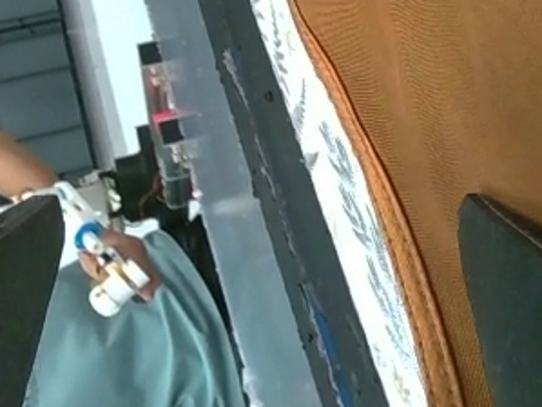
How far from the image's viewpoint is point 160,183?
1.085 m

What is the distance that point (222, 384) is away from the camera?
1.067m

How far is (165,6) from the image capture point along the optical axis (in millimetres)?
659

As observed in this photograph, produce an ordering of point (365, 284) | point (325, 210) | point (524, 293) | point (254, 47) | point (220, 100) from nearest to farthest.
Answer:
1. point (524, 293)
2. point (365, 284)
3. point (325, 210)
4. point (254, 47)
5. point (220, 100)

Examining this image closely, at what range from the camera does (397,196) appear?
0.187 m

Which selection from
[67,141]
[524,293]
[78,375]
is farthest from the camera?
[67,141]

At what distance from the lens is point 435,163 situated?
161 millimetres

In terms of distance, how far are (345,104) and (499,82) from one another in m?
0.081

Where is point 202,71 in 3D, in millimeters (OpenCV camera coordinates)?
(-52, -100, 527)

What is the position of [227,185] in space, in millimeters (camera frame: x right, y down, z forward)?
(-34, -15, 551)

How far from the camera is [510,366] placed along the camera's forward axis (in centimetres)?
12.4

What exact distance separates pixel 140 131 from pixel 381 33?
38.56 inches

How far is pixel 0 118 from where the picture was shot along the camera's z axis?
2339mm

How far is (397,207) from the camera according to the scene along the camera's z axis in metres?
0.186

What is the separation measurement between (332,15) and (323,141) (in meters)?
0.067

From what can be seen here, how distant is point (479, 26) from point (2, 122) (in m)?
2.407

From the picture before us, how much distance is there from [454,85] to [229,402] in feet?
3.213

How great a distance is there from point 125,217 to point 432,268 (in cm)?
99.2

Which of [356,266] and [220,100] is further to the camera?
[220,100]

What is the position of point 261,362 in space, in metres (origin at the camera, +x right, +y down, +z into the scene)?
(-0.008, 0.132, 0.614)

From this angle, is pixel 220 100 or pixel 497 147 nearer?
pixel 497 147

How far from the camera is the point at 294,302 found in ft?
1.292

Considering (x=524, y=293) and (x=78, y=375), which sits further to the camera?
(x=78, y=375)
